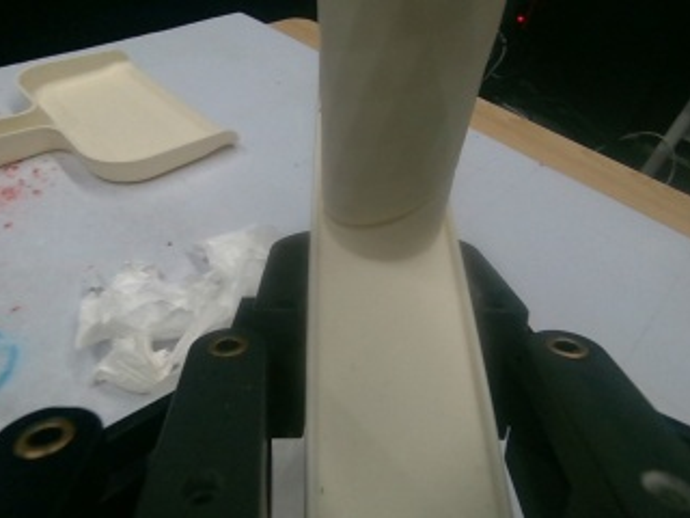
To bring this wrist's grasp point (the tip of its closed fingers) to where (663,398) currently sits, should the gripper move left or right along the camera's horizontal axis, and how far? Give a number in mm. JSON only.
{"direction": "right", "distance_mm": 154}

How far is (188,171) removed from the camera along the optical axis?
1.067 feet

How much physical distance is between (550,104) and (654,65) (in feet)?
1.208

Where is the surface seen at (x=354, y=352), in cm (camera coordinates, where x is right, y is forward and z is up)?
(0.2, 7.8, -1.6)

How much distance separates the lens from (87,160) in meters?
0.300

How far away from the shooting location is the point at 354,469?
6.6cm

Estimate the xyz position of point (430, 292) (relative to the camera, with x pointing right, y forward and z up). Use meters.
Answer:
(0.015, 0.085, -0.006)

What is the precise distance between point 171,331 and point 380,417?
0.185 m

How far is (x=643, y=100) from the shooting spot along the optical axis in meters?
1.454

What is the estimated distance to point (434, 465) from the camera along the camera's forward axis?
0.219ft

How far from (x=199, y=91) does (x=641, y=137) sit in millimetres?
1533

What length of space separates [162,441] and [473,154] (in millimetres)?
366

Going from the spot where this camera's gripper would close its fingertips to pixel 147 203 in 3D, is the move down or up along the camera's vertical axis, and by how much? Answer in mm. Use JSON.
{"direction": "up", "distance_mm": 42}

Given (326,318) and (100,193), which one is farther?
(100,193)

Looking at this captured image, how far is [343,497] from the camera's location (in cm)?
6.4

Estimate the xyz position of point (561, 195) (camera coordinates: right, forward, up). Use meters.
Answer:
(0.161, 0.354, 0.047)

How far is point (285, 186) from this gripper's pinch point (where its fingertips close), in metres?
0.224

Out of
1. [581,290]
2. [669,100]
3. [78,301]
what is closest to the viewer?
[78,301]

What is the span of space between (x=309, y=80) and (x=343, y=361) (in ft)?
1.347

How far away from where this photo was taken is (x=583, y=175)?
1.331ft

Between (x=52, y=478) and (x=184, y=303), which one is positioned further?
(x=184, y=303)

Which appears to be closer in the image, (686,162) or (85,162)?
(85,162)

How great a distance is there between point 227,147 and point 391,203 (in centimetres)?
29.0

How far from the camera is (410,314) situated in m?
0.082

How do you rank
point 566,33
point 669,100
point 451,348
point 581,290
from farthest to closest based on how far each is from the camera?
point 566,33
point 669,100
point 581,290
point 451,348

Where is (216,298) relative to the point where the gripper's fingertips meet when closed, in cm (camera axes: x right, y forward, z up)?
(-7.4, 13.5, -1.5)

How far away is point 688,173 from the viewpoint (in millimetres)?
1421
